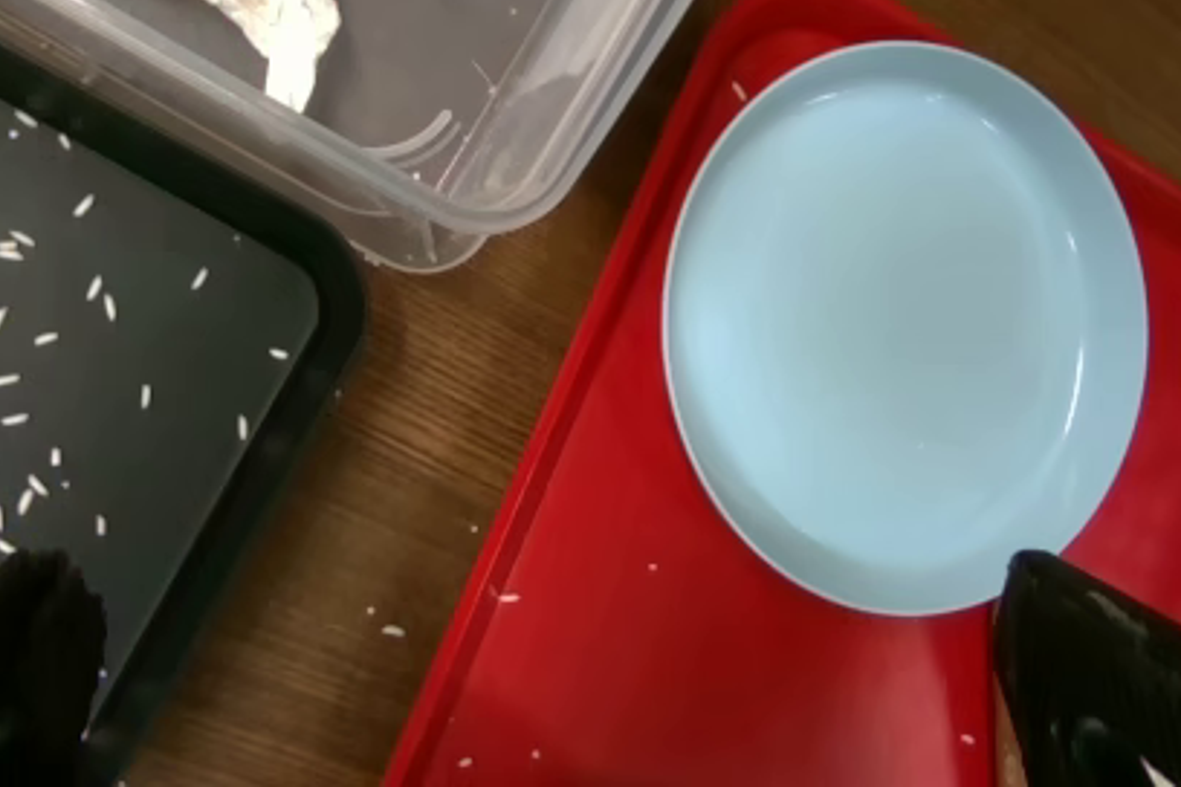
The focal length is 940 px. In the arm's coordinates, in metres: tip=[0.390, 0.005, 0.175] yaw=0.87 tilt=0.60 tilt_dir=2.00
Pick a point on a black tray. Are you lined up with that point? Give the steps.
Black tray: at (178, 218)
Going straight down, the gripper lands at: (364, 433)
Offset right in the image: about -0.052 m
Offset up in the image: about 0.059 m
Image right, in the arm's axes = (cos(yaw), sin(yaw)) = (cos(0.87), sin(0.87)) = (0.645, 0.764)
Image up, in the arm's axes = (-sin(yaw), cos(yaw)) = (-0.764, 0.645)
Move = offset right * image right + offset up * image up = -0.052 * (0.645, 0.764) + 0.059 * (-0.764, 0.645) = (-0.079, -0.002) m
Target = tip + move = (0.390, 0.005) + (-0.079, -0.002) = (0.311, 0.003) m
Length of the move = sqrt((-0.079)^2 + (-0.002)^2) = 0.079 m
Lined up (within 0.02 m)? 0.079 >= 0.02, so no
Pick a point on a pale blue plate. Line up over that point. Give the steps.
Pale blue plate: at (904, 299)
Going straight down, the gripper lands at: (364, 433)
Offset right in the image: about 0.180 m
Offset up in the image: about 0.042 m
Image right, in the arm's axes = (cos(yaw), sin(yaw)) = (cos(0.87), sin(0.87)) = (0.645, 0.764)
Image up, in the arm's axes = (-sin(yaw), cos(yaw)) = (-0.764, 0.645)
Move = offset right * image right + offset up * image up = 0.180 * (0.645, 0.764) + 0.042 * (-0.764, 0.645) = (0.084, 0.165) m
Target = tip + move = (0.390, 0.005) + (0.084, 0.165) = (0.474, 0.170) m
Length of the move = sqrt(0.084^2 + 0.165^2) = 0.185 m
Already lined up (within 0.02 m)? 0.185 >= 0.02, so no
